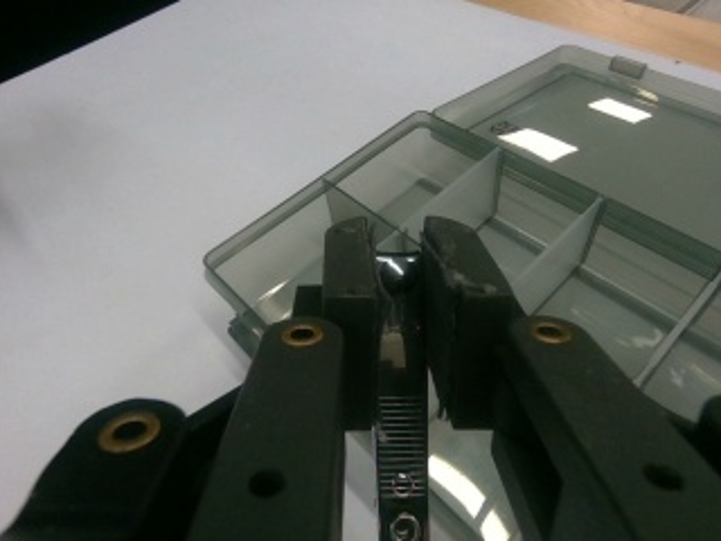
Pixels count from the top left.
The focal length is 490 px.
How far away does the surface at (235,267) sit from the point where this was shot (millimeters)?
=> 205 mm.
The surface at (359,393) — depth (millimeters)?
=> 80 mm.
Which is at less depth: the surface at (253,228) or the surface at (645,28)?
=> The surface at (253,228).
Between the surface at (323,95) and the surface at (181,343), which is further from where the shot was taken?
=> The surface at (323,95).
